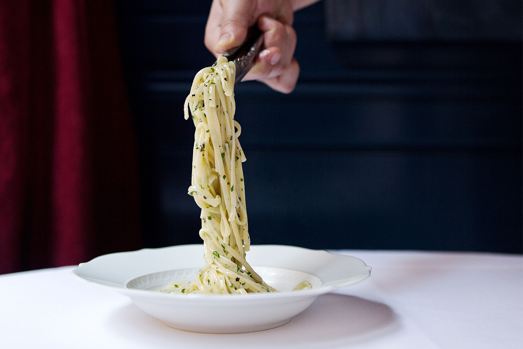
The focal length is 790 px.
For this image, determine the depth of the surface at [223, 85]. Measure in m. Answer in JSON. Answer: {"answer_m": 0.682}
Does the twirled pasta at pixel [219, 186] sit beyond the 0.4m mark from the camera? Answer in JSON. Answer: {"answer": true}
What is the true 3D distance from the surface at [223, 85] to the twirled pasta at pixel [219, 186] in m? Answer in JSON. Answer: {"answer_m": 0.087}
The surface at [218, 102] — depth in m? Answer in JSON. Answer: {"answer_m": 0.690}
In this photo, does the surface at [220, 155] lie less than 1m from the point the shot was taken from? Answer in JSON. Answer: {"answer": true}
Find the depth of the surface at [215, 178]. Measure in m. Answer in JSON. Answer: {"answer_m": 0.682}
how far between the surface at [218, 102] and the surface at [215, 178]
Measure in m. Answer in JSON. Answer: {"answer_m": 0.067}
